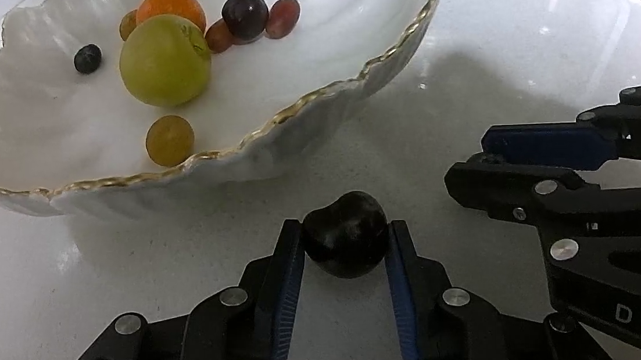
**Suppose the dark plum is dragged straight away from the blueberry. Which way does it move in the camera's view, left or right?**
Right.

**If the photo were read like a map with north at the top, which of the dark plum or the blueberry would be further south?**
The dark plum.

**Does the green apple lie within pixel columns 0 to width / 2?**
Yes.

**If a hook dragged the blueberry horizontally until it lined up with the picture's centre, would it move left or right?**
Right.

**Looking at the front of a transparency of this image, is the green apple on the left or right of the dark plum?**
Left.

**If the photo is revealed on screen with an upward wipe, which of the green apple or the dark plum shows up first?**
The dark plum.

